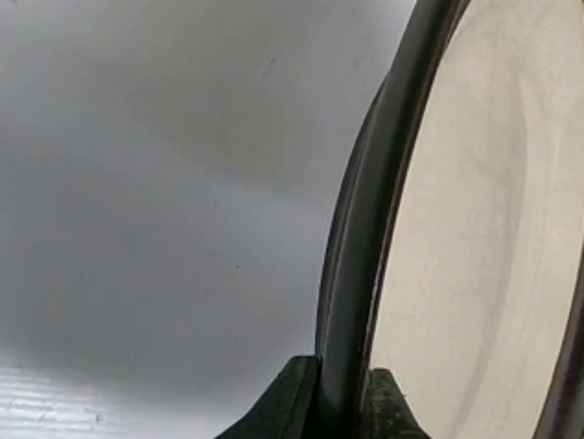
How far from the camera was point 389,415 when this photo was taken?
107 mm

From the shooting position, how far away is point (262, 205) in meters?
0.360

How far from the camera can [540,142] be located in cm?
23.1

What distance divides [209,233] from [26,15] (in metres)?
0.119

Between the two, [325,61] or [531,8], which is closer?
[531,8]

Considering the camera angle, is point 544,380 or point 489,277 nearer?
point 489,277

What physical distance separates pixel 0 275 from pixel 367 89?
0.196m

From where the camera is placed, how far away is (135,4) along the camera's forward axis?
29.8cm

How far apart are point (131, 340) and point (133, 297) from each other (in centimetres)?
2.1

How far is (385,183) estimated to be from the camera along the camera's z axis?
0.119 metres

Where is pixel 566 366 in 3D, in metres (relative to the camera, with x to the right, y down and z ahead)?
(0.106, 0.056, 0.266)

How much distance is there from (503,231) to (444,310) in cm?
3.9

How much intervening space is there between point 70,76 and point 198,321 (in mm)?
128

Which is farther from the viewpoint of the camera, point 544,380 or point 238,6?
point 238,6

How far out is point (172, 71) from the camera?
31.4 centimetres

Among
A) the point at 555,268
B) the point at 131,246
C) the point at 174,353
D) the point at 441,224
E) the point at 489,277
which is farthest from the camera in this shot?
the point at 174,353

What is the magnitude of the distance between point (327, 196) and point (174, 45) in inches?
4.47

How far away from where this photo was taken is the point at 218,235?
0.349m

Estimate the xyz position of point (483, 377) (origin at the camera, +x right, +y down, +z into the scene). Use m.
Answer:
(0.063, 0.052, 0.231)

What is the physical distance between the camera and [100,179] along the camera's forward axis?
12.10 inches

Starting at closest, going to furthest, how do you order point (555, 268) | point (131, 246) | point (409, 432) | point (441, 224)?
point (409, 432), point (441, 224), point (555, 268), point (131, 246)

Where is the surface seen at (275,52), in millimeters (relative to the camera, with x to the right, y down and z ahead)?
(-7, -75, 341)

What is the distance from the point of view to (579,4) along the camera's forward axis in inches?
8.51
